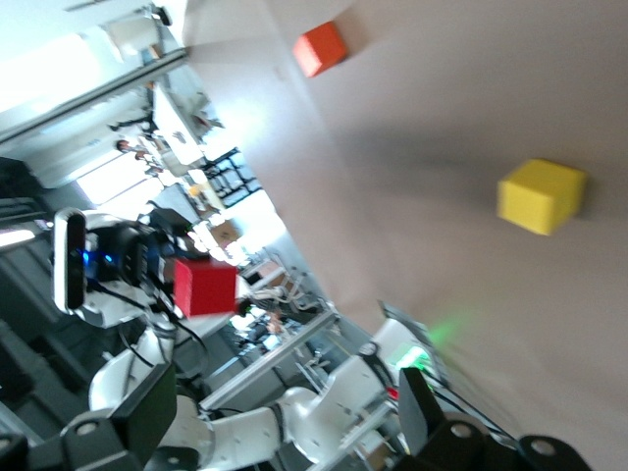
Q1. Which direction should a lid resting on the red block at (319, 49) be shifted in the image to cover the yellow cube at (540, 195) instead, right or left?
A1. right

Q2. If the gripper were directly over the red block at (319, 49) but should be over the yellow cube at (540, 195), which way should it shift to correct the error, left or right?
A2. right

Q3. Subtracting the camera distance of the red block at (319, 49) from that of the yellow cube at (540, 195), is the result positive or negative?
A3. negative

